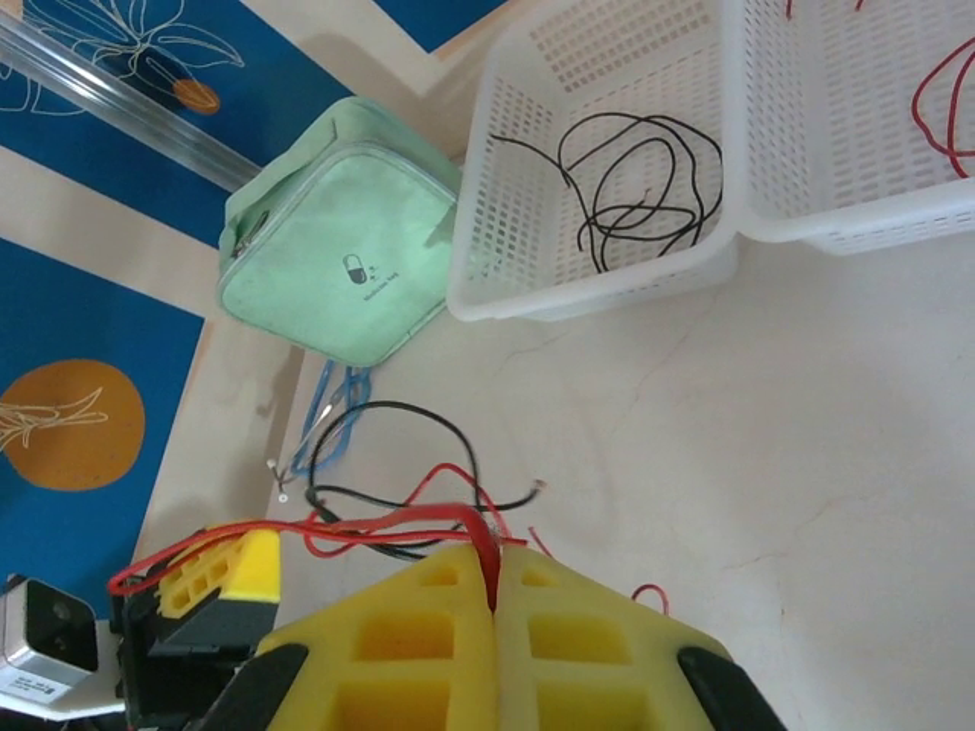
Query: Pushing it toward the image centre, which direction does the mint-green pouch go: left or right?
1. right
2. left
Result: 1
Query: Which half of a mirrored copy of this photo contains the mint-green pouch, left or right?
1. left
2. right
Result: 2
